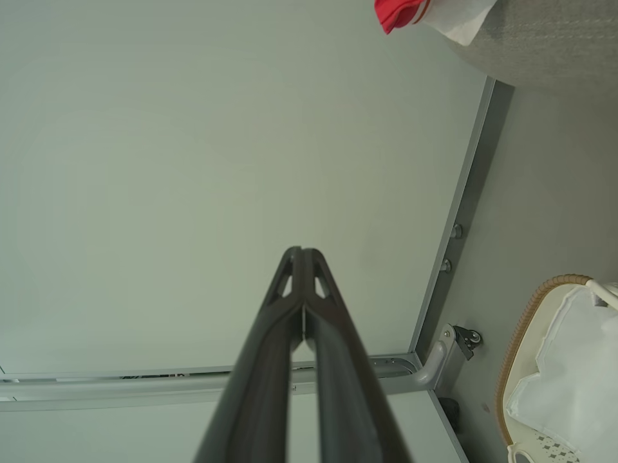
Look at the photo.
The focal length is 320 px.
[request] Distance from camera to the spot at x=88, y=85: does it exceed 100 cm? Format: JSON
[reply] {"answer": false}
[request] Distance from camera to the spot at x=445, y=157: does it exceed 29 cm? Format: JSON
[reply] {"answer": true}
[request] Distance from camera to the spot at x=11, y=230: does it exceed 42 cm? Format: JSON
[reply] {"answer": true}
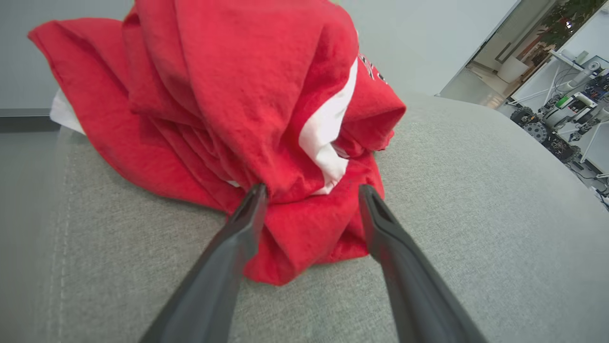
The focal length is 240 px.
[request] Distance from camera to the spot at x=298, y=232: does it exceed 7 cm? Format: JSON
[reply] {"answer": true}
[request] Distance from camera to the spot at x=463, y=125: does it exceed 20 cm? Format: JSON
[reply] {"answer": true}
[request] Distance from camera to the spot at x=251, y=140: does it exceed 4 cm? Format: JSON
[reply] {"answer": true}
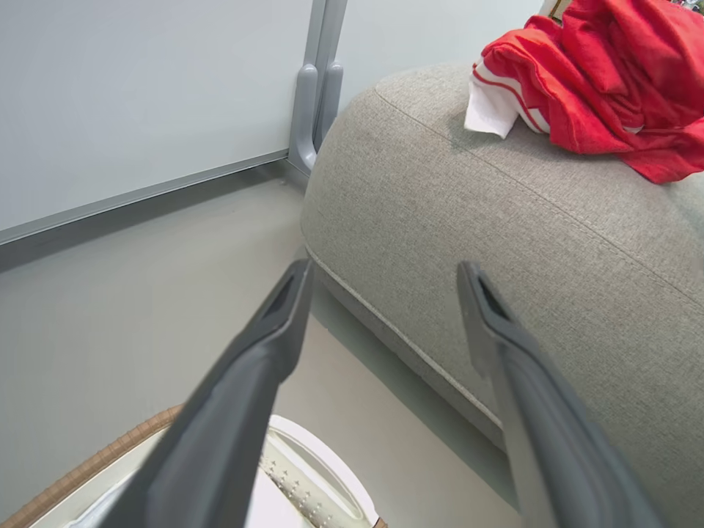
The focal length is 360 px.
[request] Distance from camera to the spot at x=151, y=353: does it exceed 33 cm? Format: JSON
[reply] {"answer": true}
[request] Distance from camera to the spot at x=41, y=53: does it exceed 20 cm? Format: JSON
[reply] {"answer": true}
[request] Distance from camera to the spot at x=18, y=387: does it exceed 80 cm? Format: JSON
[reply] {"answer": false}
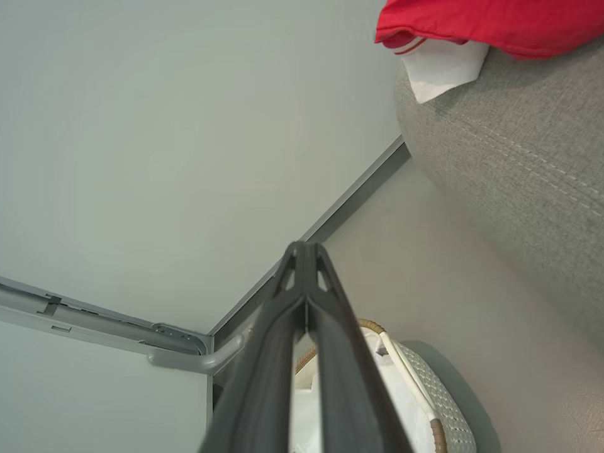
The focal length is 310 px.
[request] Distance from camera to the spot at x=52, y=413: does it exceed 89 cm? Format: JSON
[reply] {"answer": false}
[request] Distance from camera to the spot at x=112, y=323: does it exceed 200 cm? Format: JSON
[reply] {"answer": false}
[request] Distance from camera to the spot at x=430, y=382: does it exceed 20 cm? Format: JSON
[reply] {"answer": true}
